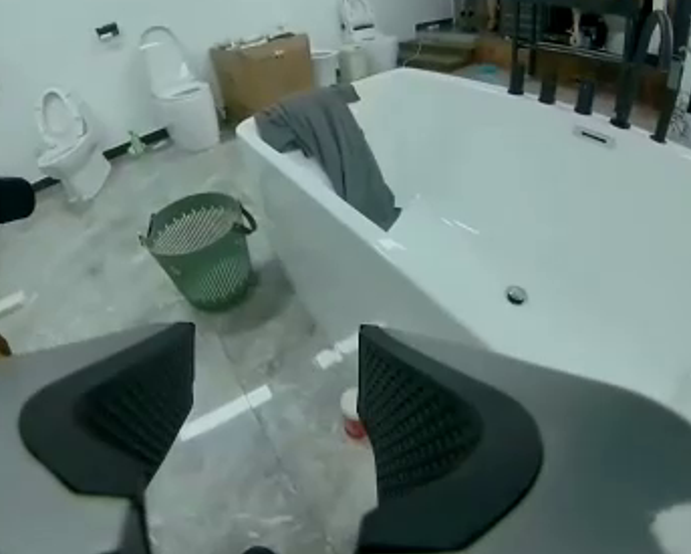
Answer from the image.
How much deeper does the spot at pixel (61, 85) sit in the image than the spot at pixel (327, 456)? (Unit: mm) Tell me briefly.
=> My estimate is 592 millimeters.
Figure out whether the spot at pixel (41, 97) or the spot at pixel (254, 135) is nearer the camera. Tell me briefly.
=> The closer one is the spot at pixel (254, 135).
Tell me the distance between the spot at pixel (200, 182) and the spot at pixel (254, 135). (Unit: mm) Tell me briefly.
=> Roughly 1111 millimeters in a straight line.
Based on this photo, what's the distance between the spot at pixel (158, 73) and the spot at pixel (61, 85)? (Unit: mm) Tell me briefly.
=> About 806 millimeters.
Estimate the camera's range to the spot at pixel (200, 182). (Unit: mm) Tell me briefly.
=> I'd estimate 1594 millimeters.
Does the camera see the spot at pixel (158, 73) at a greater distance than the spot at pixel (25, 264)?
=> yep
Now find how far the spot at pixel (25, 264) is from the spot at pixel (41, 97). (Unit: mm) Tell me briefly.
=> I get 1187 millimeters.
